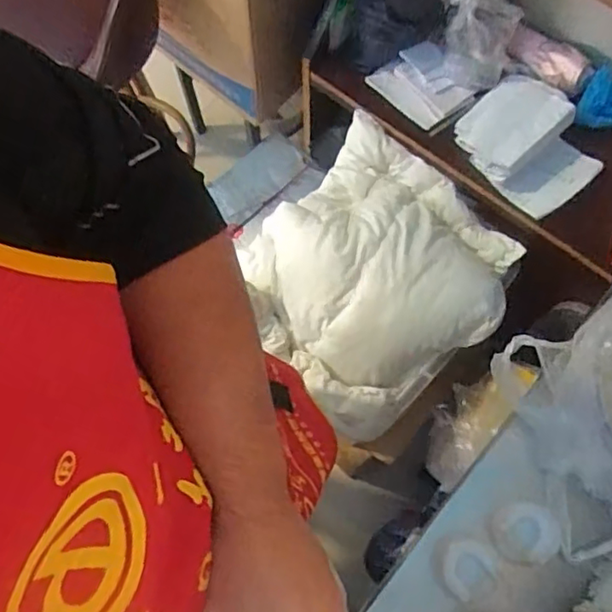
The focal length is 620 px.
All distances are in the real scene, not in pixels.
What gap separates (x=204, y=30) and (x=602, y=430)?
100.1cm

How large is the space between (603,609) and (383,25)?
915 millimetres

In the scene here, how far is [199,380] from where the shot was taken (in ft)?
1.324

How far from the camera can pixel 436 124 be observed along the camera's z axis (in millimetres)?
1053

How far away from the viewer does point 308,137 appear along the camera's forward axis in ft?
4.389

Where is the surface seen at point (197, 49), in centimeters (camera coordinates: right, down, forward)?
(-22.2, -52.3, 125.8)

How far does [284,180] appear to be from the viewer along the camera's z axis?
1438 millimetres

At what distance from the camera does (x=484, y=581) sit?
64.6cm

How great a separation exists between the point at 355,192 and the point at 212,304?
73.5cm

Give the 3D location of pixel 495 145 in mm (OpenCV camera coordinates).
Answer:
(308, -261, 999)

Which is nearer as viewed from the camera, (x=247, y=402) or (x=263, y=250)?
(x=247, y=402)

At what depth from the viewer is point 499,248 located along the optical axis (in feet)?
3.472

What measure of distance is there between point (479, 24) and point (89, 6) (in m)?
0.779

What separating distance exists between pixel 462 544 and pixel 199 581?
37.1 centimetres

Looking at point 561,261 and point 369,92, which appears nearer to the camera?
point 561,261

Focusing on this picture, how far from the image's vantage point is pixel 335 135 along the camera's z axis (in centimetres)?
129.1

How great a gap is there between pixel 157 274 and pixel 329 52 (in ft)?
2.770

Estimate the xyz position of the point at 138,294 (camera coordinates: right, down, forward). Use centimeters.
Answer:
(-11.0, -0.8, 40.5)

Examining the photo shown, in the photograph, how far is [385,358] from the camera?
987mm

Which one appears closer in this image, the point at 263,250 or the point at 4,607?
the point at 4,607

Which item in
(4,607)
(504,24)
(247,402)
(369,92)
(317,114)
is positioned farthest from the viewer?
(317,114)

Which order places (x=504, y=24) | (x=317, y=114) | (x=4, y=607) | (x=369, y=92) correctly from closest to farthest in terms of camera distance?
(x=4, y=607) → (x=504, y=24) → (x=369, y=92) → (x=317, y=114)

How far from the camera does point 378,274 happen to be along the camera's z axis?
956 mm
